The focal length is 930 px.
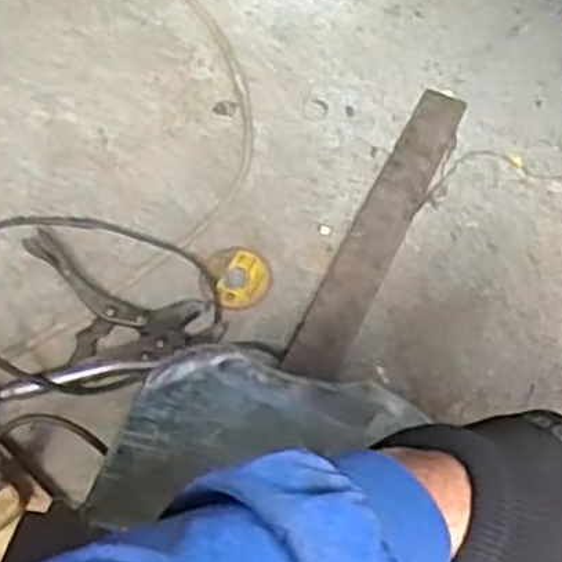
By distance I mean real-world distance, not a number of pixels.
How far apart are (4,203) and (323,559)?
758 millimetres

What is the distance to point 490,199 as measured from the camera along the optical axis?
3.185 ft

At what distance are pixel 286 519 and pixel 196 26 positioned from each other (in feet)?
2.89

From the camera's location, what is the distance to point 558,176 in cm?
98.1

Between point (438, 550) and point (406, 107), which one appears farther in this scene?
point (406, 107)

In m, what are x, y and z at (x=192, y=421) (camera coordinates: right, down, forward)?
(-0.051, 0.081, 0.537)

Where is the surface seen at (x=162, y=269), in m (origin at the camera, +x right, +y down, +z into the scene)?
(-0.116, -0.011, 0.922)

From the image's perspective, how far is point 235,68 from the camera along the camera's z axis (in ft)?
3.48

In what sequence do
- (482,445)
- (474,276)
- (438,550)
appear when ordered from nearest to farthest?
(438,550)
(482,445)
(474,276)

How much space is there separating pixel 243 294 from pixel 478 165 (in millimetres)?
298

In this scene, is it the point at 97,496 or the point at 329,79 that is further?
the point at 329,79

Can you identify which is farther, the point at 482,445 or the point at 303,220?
the point at 303,220

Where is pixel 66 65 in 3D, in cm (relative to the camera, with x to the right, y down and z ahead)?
(-24.1, -24.3, 107.6)

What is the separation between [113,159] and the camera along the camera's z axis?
3.288 ft

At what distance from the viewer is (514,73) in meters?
1.06

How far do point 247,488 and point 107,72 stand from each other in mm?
831

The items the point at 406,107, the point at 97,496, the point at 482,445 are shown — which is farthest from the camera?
the point at 406,107

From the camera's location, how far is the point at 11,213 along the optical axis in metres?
0.97

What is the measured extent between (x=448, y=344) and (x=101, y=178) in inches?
15.81

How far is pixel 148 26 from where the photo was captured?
3.602 ft

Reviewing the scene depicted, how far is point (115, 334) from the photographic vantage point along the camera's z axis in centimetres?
88.3

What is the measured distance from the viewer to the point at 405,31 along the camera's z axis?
1.09 m

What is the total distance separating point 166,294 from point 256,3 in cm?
41.4
